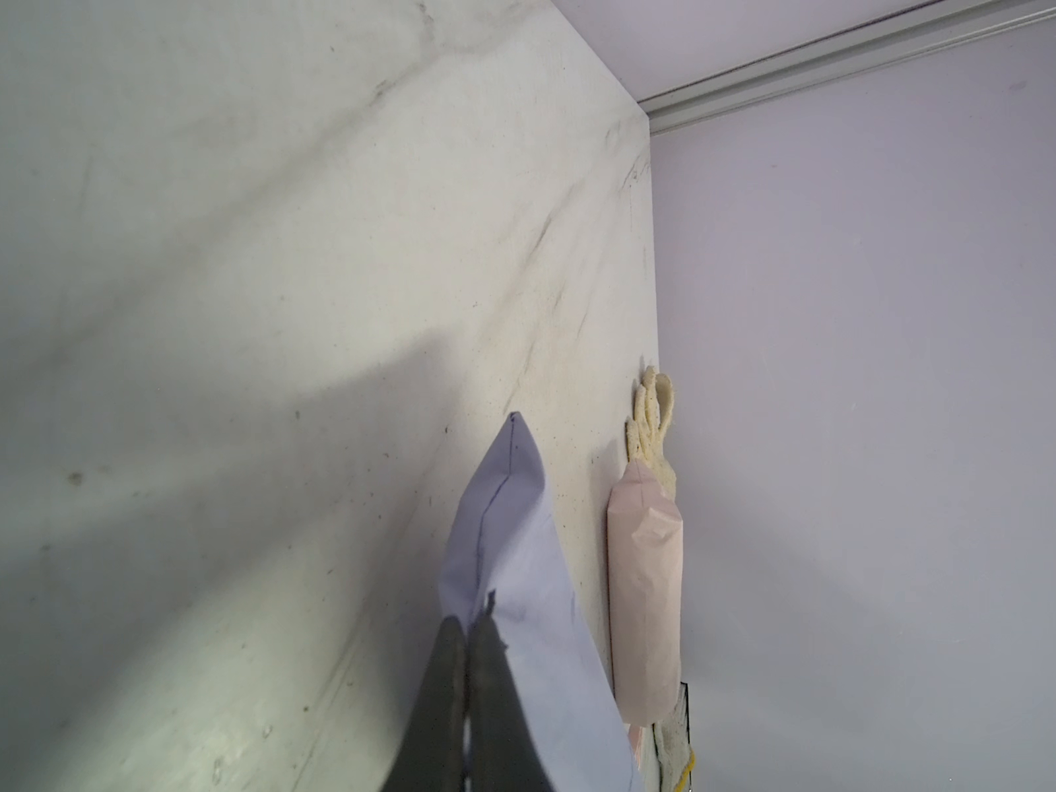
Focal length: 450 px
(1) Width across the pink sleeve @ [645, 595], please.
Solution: 4.9 cm
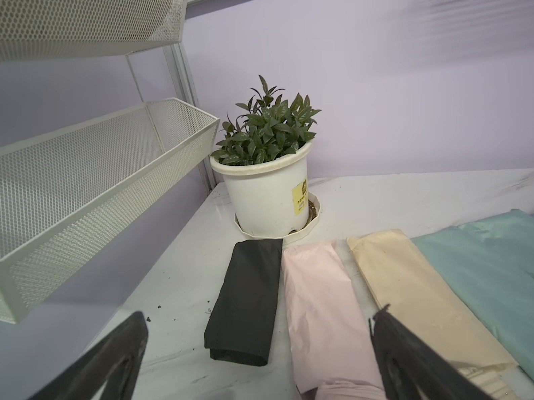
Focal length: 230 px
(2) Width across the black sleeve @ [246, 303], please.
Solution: 7.5 cm
